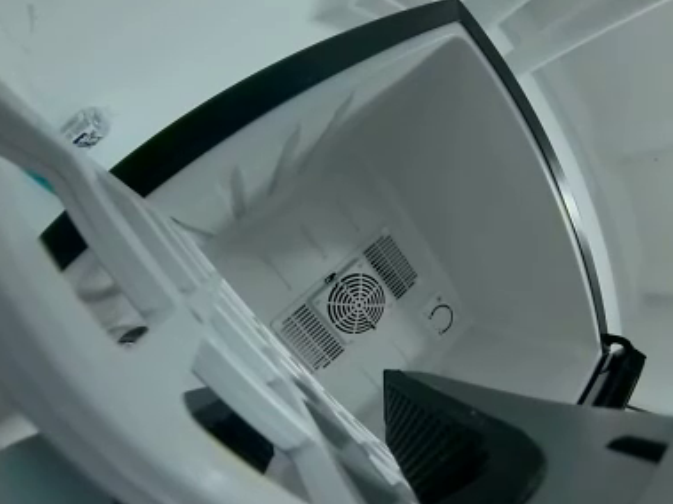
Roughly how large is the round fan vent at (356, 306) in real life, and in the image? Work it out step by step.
True size ≈ 8.2 cm
Opposite edges: (356, 274), (356, 334)
Size in pixels = 334 - 274 = 60 px
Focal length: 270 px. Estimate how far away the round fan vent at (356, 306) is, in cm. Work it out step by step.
Depth = focal length × true size / size in pixels = 270 × 8.2 / 60 = 36.9 cm
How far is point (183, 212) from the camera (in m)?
0.141
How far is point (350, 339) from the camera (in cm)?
34.6
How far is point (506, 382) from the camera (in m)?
0.274
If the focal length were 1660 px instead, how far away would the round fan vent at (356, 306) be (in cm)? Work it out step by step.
Depth = focal length × true size / size in pixels = 1660 × 8.2 / 60 = 226.9 cm
